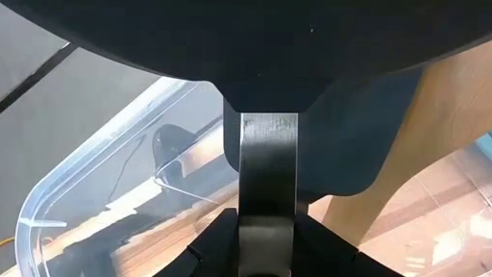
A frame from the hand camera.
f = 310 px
Operator: Is the grey metal shaft at (267, 164) small enough across to fit a 2.7 centimetres opening? Yes or no?
Robot: yes
Operator: The grey metal shaft at (267, 164) length? Measure in cm. Roughly is fine. Don't use digits.
Robot: five centimetres
